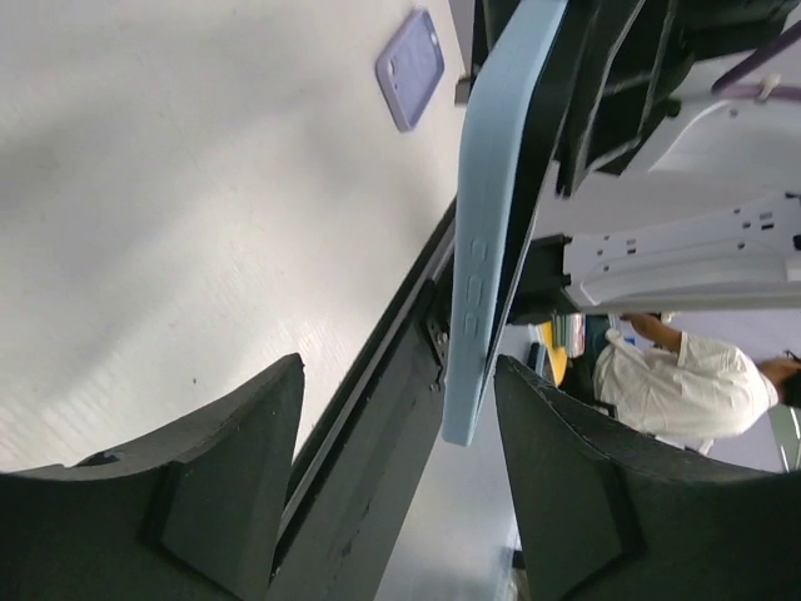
Prompt: how far the lavender case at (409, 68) from gripper fingers
A rough figure will do.
Response: 442 mm

